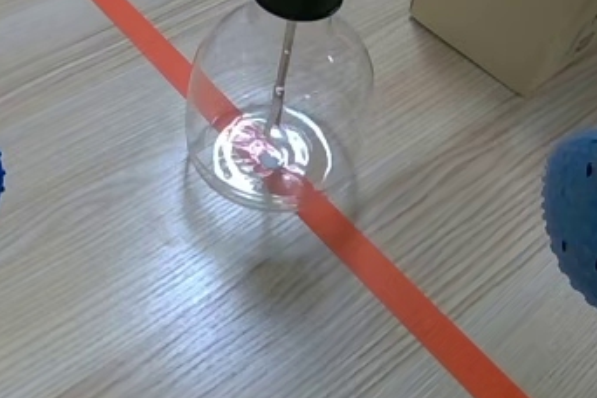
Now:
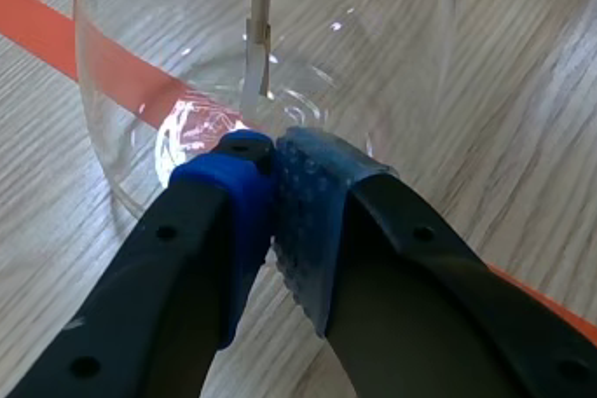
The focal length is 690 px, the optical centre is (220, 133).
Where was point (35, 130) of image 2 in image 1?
[157, 117]
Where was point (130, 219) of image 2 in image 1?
[194, 172]
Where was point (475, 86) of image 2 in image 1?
[405, 154]
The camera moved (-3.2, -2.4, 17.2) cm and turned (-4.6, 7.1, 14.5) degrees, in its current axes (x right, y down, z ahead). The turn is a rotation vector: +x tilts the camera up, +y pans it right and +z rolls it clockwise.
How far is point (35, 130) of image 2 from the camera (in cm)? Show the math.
In image 1: (157, 117)
Lens distortion: small
With the camera's turn undone = (157, 117) rotated by (4.6, -7.1, -14.5) degrees = (61, 89)
Parallax in y = 89 - 130 = -41 px
Pixels from centre = 89 - 133 = -44 px
Depth = (focal length * move down - pixels from centre * move ahead) / parallax = (690 * (-2.4) - (-44) * 17.2) / (-41) = (-1656 - (-756.8)) / (-41) = -899.2 / (-41) = 21.9 cm
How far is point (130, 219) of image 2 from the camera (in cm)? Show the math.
In image 1: (194, 172)
Lens distortion: small
With the camera's turn undone = (194, 172) rotated by (4.6, -7.1, -14.5) degrees = (112, 133)
Parallax in y = 133 - 219 = -86 px
Pixels from centre = 133 - 133 = 0 px
Depth = (focal length * move down - pixels from centre * move ahead) / parallax = (690 * (-2.4) - 0 * 17.2) / (-86) = (-1656 - 0) / (-86) = -1656 / (-86) = 19.3 cm
